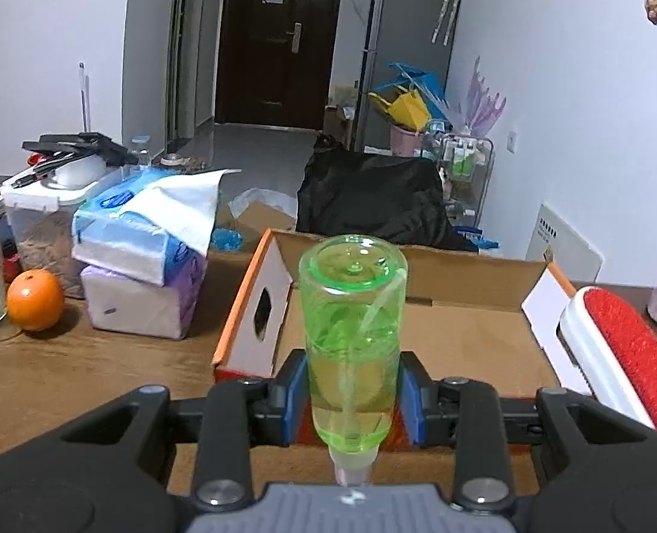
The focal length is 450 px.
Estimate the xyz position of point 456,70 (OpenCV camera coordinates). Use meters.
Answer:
(0.789, -1.225, 2.561)

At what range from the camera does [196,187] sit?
1.345 ft

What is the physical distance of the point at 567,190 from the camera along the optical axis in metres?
1.305

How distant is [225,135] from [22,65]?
7.204ft

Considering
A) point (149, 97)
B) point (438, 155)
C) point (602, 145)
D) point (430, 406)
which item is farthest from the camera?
point (149, 97)

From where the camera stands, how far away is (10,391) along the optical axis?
0.315 metres

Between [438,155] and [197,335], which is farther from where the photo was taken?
[438,155]

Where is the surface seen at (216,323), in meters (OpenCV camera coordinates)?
(-0.114, 0.058, 0.449)

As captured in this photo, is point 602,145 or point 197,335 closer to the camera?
point 197,335

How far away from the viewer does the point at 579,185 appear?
4.057 ft

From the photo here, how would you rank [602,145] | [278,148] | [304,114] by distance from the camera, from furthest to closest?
[304,114], [278,148], [602,145]

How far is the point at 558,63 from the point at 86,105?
2.495 meters

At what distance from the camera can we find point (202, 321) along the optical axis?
0.449 m

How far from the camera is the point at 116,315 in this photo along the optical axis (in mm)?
400

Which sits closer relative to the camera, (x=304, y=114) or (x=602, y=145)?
(x=602, y=145)

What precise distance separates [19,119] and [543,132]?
9.681 ft

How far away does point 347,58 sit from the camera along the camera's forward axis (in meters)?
4.289

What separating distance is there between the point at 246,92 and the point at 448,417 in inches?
188.32

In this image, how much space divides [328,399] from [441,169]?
195.8 cm

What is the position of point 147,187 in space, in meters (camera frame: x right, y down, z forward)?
(-0.176, -0.074, 0.407)

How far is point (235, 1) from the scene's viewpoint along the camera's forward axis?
3952mm

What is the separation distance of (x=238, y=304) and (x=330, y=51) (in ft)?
14.729

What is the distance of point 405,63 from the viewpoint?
2.716m
